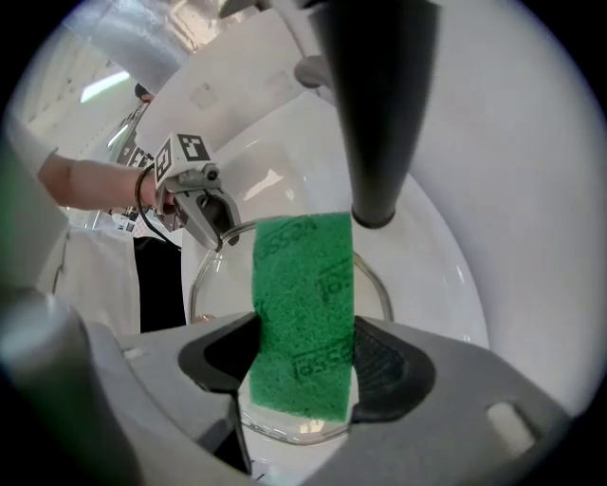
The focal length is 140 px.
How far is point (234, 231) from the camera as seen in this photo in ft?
0.679

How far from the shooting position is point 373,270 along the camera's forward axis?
0.434ft

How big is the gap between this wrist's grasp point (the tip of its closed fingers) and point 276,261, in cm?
4.1

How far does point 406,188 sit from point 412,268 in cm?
8.6

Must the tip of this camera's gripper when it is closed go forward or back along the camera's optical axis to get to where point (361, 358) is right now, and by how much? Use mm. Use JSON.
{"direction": "back", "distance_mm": 27}

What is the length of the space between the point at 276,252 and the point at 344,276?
54 millimetres

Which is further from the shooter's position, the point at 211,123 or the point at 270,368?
the point at 211,123

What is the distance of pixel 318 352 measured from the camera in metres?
0.092

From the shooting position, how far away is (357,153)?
6.8 cm

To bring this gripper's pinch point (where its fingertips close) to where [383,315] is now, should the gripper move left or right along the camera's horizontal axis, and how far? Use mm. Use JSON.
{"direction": "right", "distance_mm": 83}

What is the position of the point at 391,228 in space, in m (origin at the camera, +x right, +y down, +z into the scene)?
(0.089, -0.015, 0.134)

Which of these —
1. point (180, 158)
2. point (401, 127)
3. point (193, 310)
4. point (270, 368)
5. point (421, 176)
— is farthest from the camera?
point (193, 310)

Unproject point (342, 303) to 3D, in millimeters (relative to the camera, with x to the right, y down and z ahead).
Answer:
(27, 43, 96)

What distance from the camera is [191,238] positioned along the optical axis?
26.2 centimetres

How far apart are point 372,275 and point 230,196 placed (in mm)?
269

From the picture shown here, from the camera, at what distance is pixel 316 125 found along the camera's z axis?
20.9cm

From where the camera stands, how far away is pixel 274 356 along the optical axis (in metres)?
0.094

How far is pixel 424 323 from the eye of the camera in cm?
10.0

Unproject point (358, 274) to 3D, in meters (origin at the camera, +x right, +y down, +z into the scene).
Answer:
(0.056, 0.033, 0.139)

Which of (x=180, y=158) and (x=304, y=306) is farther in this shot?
(x=180, y=158)

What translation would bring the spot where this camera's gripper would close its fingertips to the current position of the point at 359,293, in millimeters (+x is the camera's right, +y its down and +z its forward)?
(64, -1, 30)

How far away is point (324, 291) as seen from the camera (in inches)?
3.88

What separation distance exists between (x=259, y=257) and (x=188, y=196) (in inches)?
6.30

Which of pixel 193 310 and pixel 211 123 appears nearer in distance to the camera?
pixel 193 310

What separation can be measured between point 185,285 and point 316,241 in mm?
292

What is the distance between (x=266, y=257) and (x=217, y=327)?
59mm

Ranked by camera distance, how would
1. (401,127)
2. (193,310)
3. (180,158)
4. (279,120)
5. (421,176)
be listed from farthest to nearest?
(279,120) > (193,310) > (180,158) > (421,176) > (401,127)
